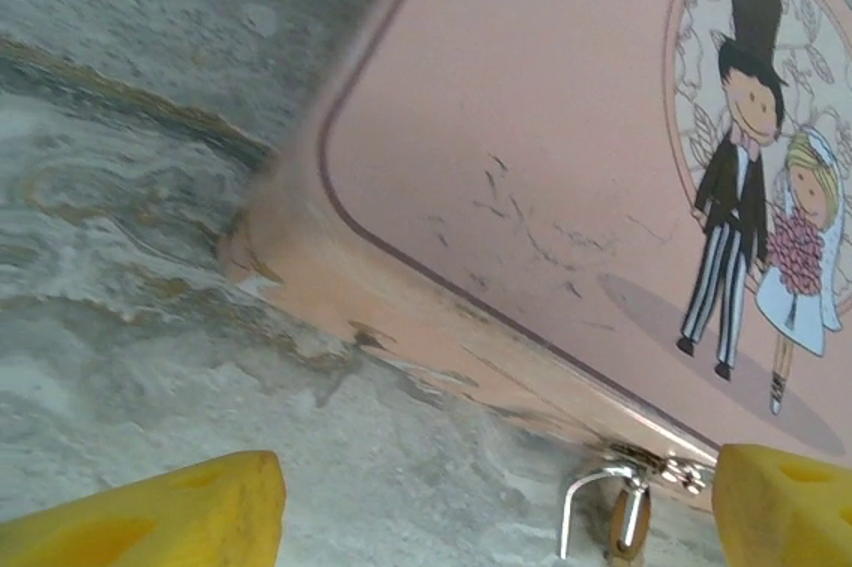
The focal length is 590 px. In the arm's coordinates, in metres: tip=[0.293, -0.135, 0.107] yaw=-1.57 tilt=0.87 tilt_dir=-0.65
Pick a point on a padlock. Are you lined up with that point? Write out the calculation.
Padlock: pixel (629, 533)
Spot straight below the gripper: (307, 436)
Gap right in the picture ~ 0.115 m
Gap up in the picture ~ -0.038 m
Picture right, in the arm's axes = (cos(yaw), sin(yaw)) = (cos(-1.57), sin(-1.57)) = (0.001, -1.000)
Picture up, in the arm's axes = (-sin(yaw), cos(yaw)) = (1.000, 0.001)
Move = gap right * picture right + gap up * picture up = 0.115 * (0.001, -1.000) + (-0.038) * (1.000, 0.001) = (-0.038, -0.115) m
New position = tip + move = (0.293, -0.135) + (-0.038, -0.115) = (0.255, -0.250) m
Length of the move = sqrt((-0.038)**2 + (-0.115)**2) = 0.121 m
Lined up (within 0.02 m)? 0.121 >= 0.02, so no
